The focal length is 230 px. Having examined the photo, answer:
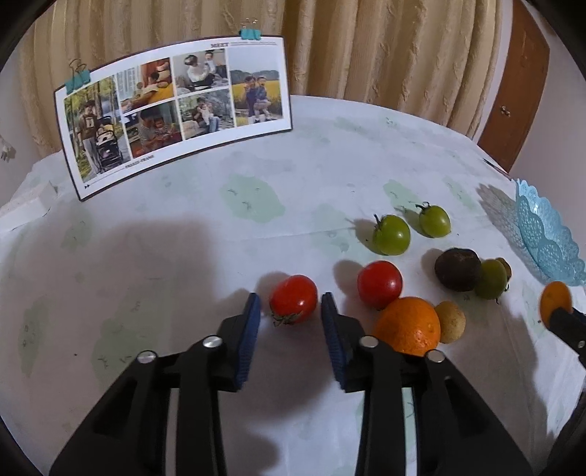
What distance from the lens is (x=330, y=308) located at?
0.097 meters

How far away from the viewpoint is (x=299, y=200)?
18.8cm

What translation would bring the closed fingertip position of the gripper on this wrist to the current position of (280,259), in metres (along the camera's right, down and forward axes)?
(-0.006, -0.023, 0.017)

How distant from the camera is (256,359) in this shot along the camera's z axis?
10.5 centimetres

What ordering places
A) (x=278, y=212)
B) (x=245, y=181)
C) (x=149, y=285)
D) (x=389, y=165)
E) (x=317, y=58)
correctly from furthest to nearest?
1. (x=317, y=58)
2. (x=389, y=165)
3. (x=245, y=181)
4. (x=278, y=212)
5. (x=149, y=285)

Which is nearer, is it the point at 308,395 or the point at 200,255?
the point at 308,395

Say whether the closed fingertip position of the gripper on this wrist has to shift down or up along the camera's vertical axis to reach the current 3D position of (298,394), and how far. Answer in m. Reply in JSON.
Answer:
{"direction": "down", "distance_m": 0.042}

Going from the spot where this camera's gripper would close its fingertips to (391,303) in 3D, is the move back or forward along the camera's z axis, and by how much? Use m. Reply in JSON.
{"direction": "back", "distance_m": 0.020}

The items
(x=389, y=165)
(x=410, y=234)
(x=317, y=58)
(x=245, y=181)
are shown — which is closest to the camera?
(x=410, y=234)

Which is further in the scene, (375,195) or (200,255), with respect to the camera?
(375,195)

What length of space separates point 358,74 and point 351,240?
2.411 feet

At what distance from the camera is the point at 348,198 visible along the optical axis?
19.6 centimetres

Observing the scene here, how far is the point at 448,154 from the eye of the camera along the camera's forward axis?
1.061 feet

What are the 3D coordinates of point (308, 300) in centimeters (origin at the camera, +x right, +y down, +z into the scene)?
(0.8, 2.8, 10.5)

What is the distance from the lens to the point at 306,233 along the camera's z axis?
16.5 cm

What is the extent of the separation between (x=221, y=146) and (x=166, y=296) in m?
0.193

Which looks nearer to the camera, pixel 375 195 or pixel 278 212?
pixel 278 212

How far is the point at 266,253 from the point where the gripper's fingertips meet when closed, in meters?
0.036

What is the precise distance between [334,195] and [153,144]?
7.90 inches

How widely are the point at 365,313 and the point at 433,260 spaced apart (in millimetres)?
83

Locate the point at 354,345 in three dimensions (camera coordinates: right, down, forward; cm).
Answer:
(2.3, 3.6, 7.1)

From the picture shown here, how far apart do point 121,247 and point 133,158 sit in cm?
11.5

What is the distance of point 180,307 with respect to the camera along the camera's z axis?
11.8 centimetres

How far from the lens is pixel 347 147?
0.264m

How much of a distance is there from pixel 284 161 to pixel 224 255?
0.427 ft

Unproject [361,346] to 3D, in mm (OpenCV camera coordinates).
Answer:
(24, 36, 68)

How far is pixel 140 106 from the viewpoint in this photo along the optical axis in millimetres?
166
